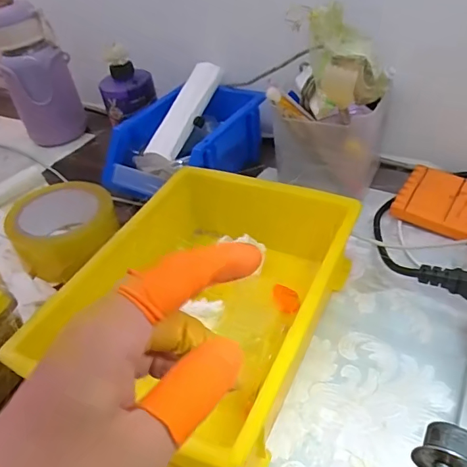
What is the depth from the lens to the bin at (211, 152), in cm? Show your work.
Opposite edges: (104, 162), (260, 115)
Physical size across the view ≈ 19.2 cm
Size in pixels = √((260 − 104)² + (162 − 115)²) = 163 px
Focal length ≈ 470 px
Distance from the camera = focal length × physical size / size in pixels = 470 × 19.2 / 163 = 55.4 cm
